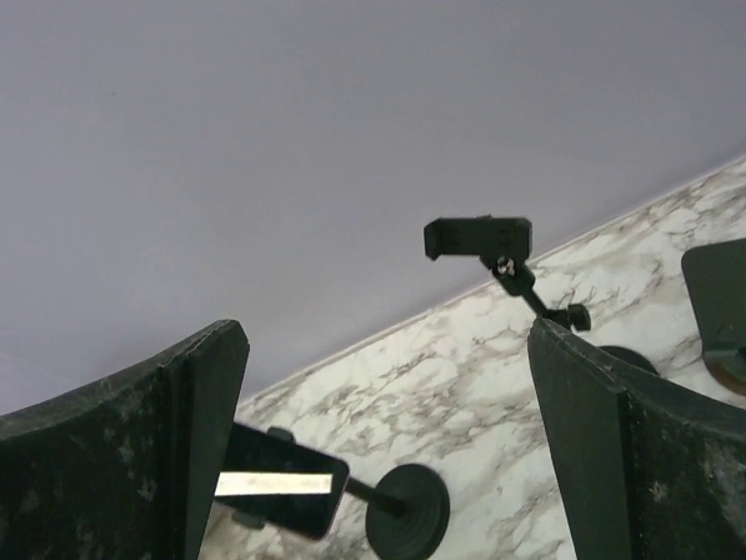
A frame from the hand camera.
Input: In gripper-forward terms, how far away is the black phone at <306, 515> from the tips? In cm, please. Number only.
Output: 2.6
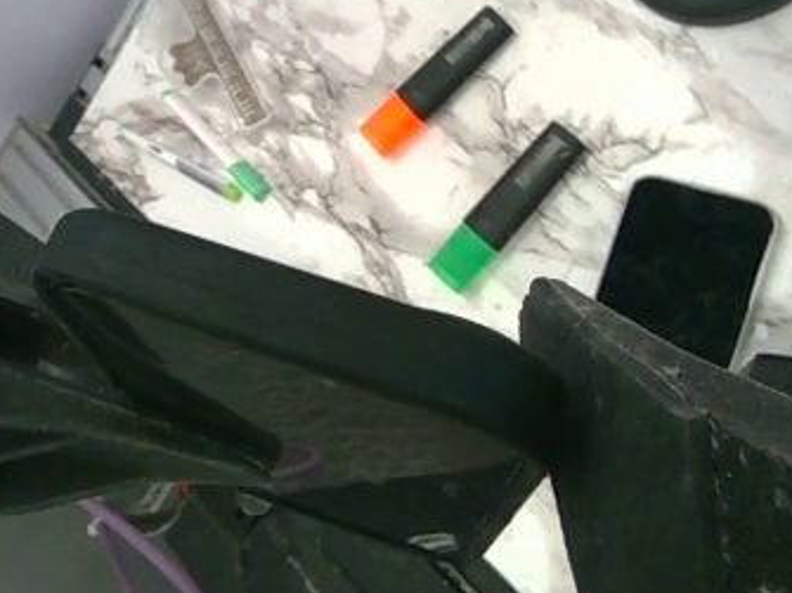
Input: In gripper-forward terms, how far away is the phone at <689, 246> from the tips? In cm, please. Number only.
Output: 17.9
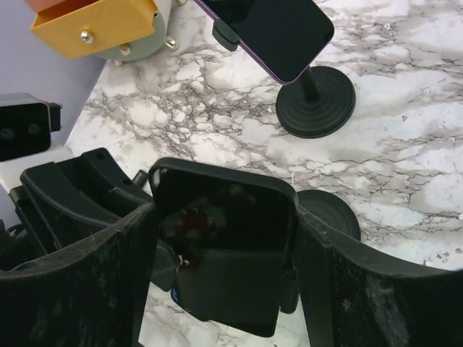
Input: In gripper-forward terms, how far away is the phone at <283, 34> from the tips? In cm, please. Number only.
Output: 16.3
